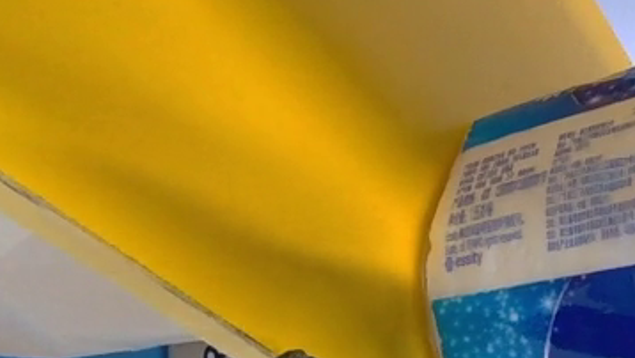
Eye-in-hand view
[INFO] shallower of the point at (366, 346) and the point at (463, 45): point at (366, 346)
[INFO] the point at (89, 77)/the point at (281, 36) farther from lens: point at (281, 36)
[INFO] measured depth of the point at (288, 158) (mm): 165
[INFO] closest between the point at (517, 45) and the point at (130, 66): point at (130, 66)
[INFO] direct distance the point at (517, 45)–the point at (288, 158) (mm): 111
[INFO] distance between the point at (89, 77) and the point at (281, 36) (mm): 46
